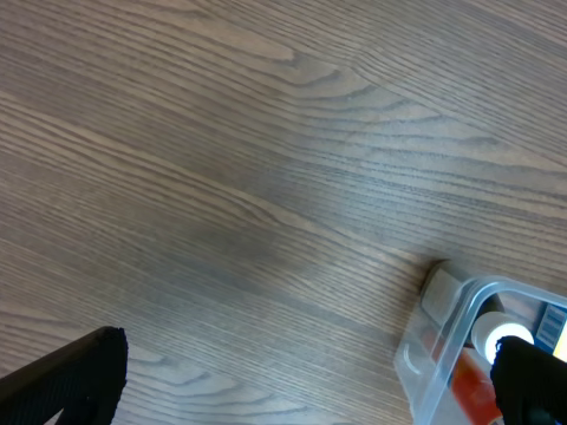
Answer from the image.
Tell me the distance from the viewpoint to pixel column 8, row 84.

About 31.9 centimetres

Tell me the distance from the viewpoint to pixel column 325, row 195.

About 32.1 centimetres

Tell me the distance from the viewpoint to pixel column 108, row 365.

About 9.0 centimetres

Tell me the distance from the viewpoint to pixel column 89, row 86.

About 31.7 centimetres

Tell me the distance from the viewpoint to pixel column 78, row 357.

About 7.9 centimetres

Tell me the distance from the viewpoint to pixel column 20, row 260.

About 33.5 centimetres

